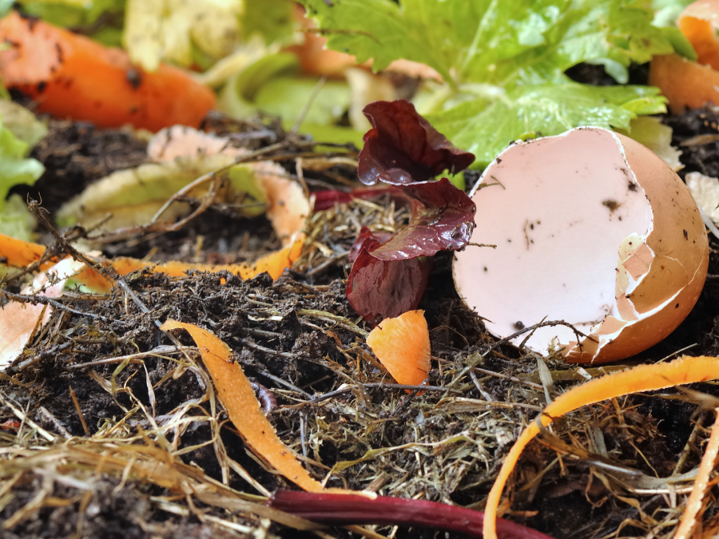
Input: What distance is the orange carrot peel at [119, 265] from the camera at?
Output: 15.5 cm.
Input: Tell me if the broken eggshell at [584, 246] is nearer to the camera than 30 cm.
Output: Yes.
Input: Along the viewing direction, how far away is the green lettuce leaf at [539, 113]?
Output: 16.5 cm.
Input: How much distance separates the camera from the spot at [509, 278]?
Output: 15.0 cm.
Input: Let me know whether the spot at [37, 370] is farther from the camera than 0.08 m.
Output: Yes.
